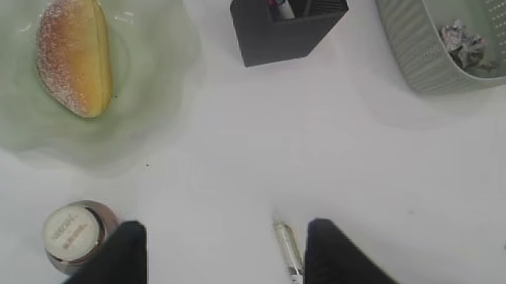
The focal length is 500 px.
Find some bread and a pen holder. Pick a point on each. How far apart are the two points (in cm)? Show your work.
Bread: at (74, 68), depth: about 43.5 cm
Pen holder: at (270, 38), depth: about 45.9 cm
Offset across the image: about 17.4 cm
Depth offset = 45.9 - 43.5 = 2.4 cm
Straight-line distance = sqrt(offset across the image^2 + depth offset^2) = sqrt(17.4^2 + 2.4^2) = 17.6 cm
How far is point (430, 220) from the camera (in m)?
0.52
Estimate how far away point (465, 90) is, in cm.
51.1
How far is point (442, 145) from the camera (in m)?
0.54
